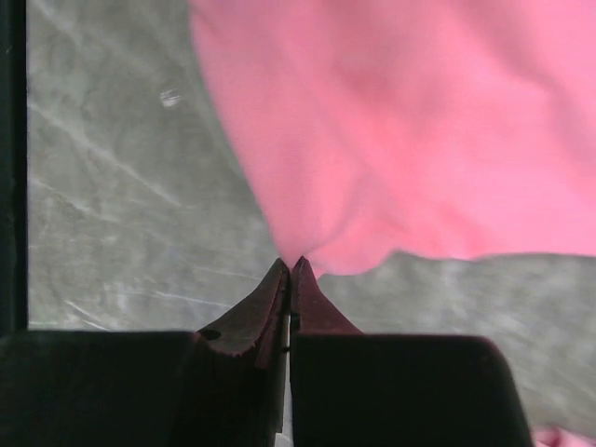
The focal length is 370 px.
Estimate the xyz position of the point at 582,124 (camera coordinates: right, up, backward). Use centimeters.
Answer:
(13.4, 4.7, -17.5)

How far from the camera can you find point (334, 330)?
7.8cm

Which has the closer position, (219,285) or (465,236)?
(465,236)

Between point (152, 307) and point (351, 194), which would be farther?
point (152, 307)

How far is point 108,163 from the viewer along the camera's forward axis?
0.200m

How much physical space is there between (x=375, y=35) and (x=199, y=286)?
0.550ft

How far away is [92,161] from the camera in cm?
20.0

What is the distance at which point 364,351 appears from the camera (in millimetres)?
33

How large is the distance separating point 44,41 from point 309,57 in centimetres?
13.2

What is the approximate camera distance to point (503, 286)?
216 mm

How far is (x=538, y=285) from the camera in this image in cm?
21.4

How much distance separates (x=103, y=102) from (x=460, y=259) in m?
0.213

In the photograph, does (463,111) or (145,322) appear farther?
(145,322)

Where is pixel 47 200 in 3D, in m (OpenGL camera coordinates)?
(-0.148, 0.012, -0.208)

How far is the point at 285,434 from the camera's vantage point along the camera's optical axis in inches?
3.06

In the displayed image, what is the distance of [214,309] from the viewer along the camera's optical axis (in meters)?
0.228

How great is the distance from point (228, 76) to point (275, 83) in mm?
23

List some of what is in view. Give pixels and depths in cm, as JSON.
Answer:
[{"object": "pink cloth", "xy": [400, 121], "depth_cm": 18.0}]
